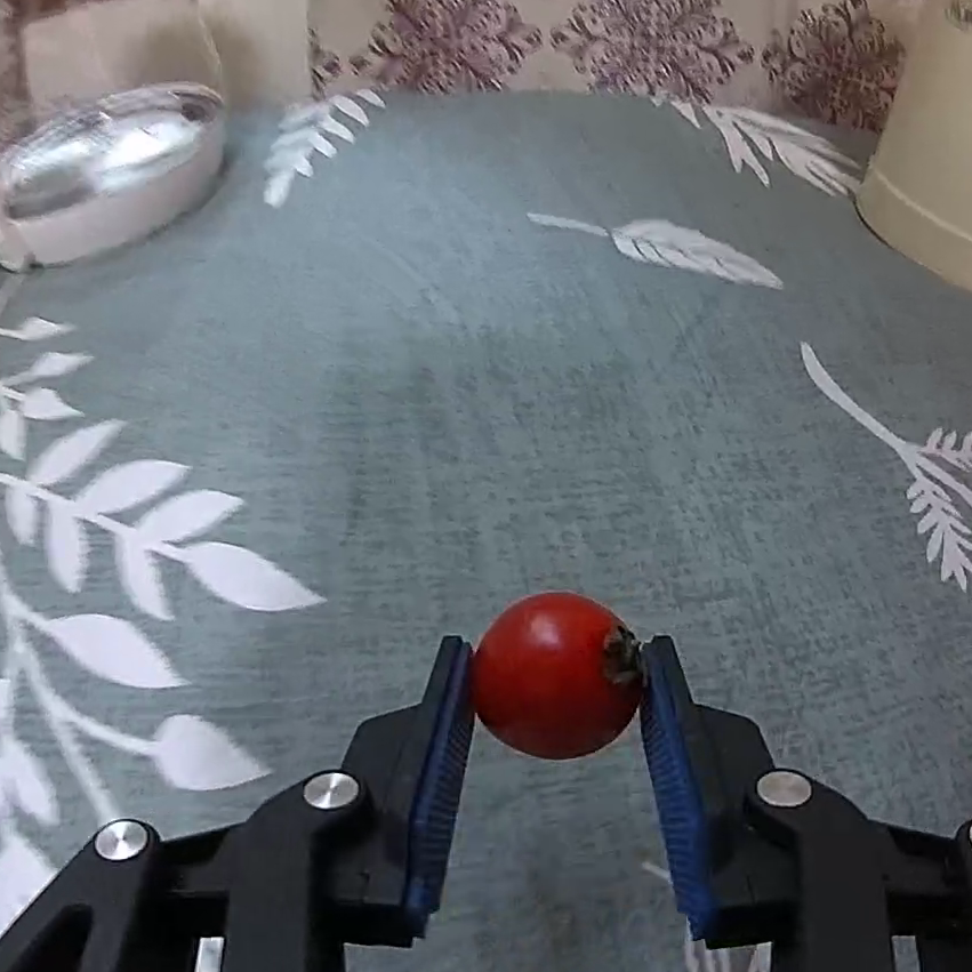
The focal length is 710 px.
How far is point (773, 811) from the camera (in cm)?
7.5
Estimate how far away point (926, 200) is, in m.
0.32
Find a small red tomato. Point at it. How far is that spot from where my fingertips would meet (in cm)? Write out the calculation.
Where the fingertips would meet: pixel (550, 667), depth ≈ 13.1 cm
Small red tomato: pixel (555, 681), depth ≈ 11.0 cm
Ahead = object depth − fingertip depth = 11.0 − 13.1 = -2.1 cm
Right of the fingertips ≈ 0.1 cm
Down from the fingertips ≈ -0.3 cm
Straight-line distance = √(ahead² + right² + down²) = √((-2.1)² + 0.1² + (-0.3)²) = 2.1 cm
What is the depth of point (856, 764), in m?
0.15
